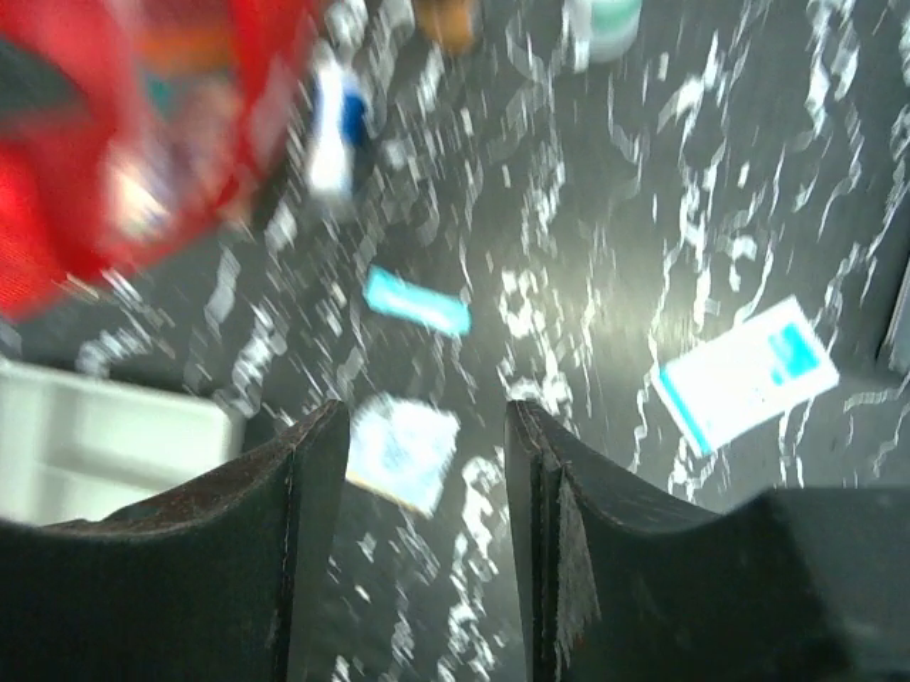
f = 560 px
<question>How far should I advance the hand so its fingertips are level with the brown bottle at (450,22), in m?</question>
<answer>0.306 m</answer>
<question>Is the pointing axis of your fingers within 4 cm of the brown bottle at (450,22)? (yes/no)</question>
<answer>yes</answer>
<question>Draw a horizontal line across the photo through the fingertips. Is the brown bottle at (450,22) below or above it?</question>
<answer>above</answer>
